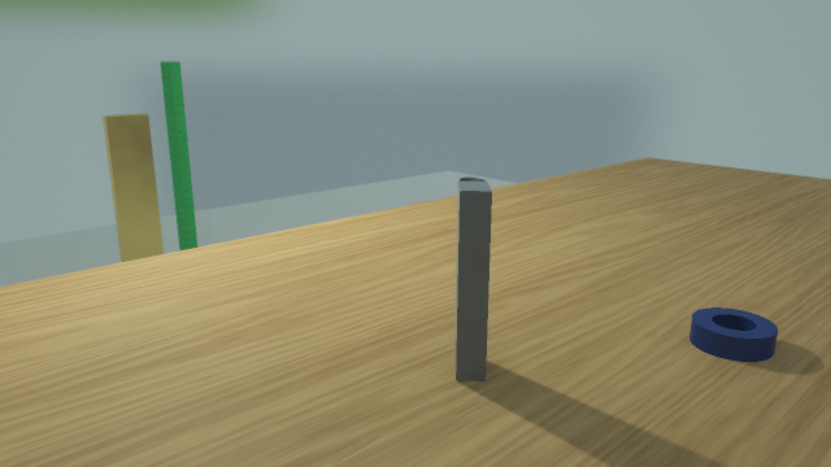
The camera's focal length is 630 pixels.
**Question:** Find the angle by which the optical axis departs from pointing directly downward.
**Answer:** approximately 75 deg

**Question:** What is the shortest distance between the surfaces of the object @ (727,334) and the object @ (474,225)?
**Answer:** approximately 17.2 centimeters

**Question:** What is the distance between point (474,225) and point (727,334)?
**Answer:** approximately 22.2 centimeters

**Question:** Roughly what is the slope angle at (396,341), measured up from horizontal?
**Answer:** approximately 0 deg

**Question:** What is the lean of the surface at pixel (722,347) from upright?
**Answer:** approximately 0 deg

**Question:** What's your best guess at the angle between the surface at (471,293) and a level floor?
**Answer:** approximately 90 deg

